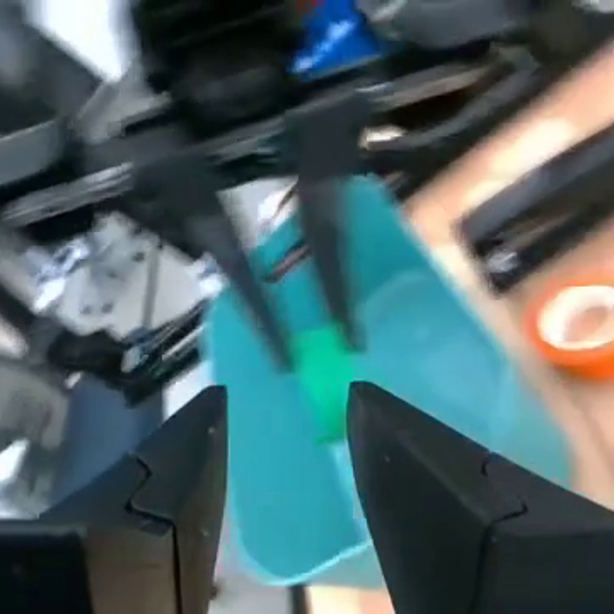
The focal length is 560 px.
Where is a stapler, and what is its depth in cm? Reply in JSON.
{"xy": [589, 169], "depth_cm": 34.3}
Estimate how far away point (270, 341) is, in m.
0.176
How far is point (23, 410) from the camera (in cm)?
166.9
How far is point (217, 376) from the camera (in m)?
0.415
